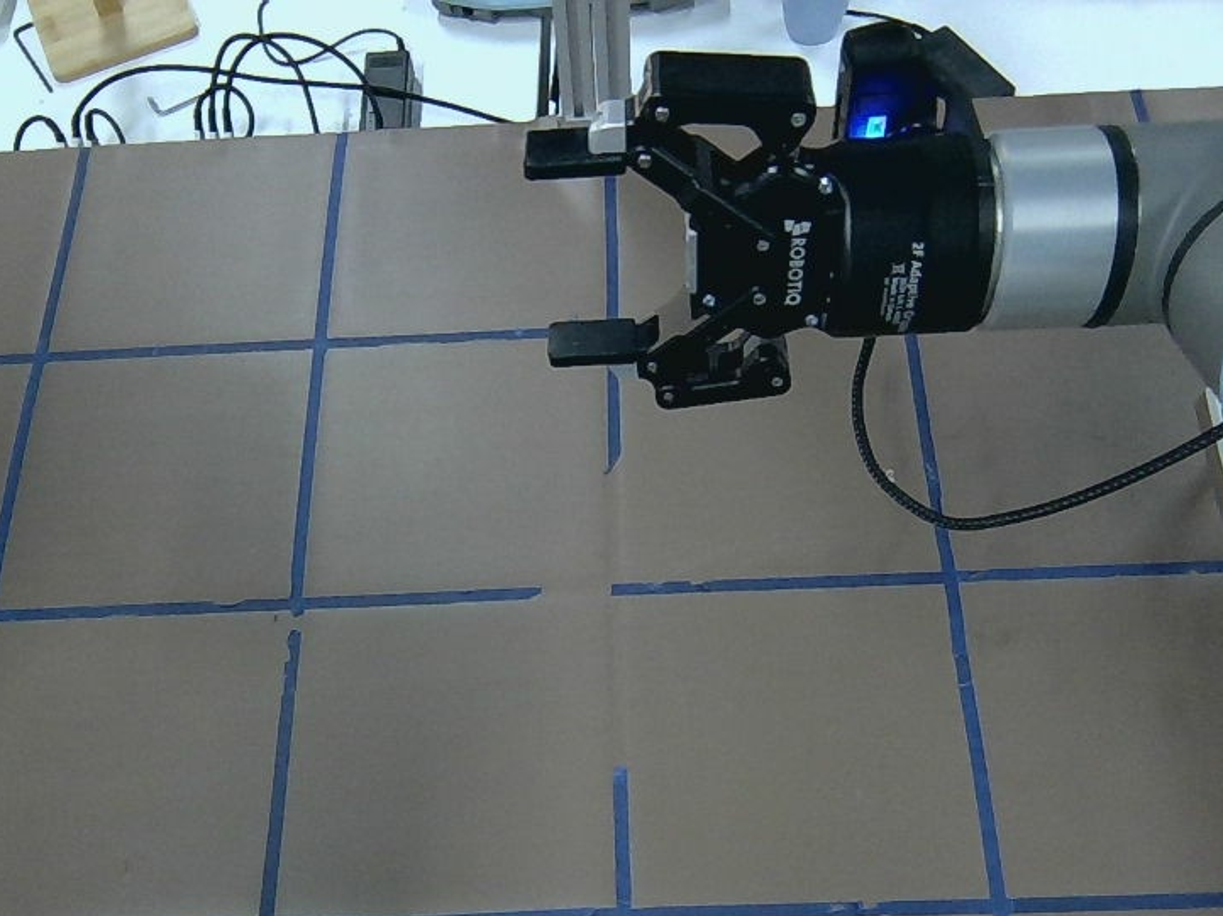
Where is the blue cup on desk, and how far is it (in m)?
(803, 19), 1.168 m
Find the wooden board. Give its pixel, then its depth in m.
(78, 38), 1.264 m
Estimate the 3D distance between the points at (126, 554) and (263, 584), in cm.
11.5
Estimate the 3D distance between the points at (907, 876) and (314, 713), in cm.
43.0
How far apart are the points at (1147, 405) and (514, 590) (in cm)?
51.5
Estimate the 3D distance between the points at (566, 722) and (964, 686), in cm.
28.3
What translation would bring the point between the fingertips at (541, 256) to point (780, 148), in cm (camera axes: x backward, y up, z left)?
4.6, 2.6, -8.9
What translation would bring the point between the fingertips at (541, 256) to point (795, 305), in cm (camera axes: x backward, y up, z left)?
-0.5, -1.9, -10.3
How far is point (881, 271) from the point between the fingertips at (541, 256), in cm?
13.5
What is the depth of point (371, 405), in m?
0.964
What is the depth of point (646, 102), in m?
0.411
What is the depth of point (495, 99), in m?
1.206
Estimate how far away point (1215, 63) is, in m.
1.165
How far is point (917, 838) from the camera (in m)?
0.796
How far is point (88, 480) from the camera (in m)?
0.948
